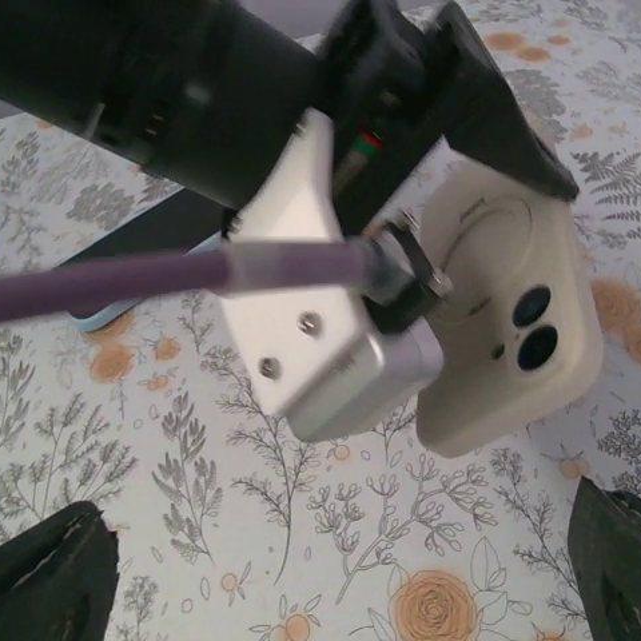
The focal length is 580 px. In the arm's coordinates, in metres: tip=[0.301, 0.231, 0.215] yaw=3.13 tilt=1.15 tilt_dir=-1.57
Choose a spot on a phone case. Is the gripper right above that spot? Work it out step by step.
Phone case: at (521, 362)
Spot straight below the gripper: below the picture
Error right in the picture ≈ 0.050 m
Error up in the picture ≈ 0.075 m
Picture right, in the arm's axes = (cos(yaw), sin(yaw)) = (cos(3.13), sin(3.13)) = (-1.000, 0.012)
Picture up, in the arm's axes = (-sin(yaw), cos(yaw)) = (-0.012, -1.000)
Move = error right × picture right + error up × picture up = 0.050 × (-1.000, 0.012) + 0.075 × (-0.012, -1.000) = (-0.051, -0.074) m
Target = tip + move = (0.301, 0.231) + (-0.051, -0.074) = (0.250, 0.157) m
Length of the move = √((-0.051)² + (-0.074)²) = 0.090 m
Lined up (within 0.02 m)? 0.090 ≥ 0.02, so no
